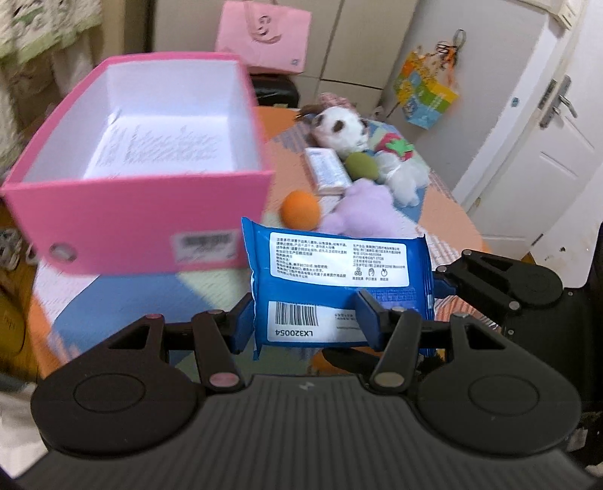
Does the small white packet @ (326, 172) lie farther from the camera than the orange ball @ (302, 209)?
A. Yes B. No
A. Yes
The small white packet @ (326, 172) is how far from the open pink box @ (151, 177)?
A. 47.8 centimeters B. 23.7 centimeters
B. 23.7 centimeters
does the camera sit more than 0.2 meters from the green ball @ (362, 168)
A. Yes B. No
A. Yes
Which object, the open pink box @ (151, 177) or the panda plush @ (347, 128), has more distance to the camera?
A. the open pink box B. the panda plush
B. the panda plush
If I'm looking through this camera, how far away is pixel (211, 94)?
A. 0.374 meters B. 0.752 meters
A. 0.374 meters
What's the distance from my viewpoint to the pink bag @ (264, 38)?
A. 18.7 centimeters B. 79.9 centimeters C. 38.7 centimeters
B. 79.9 centimeters
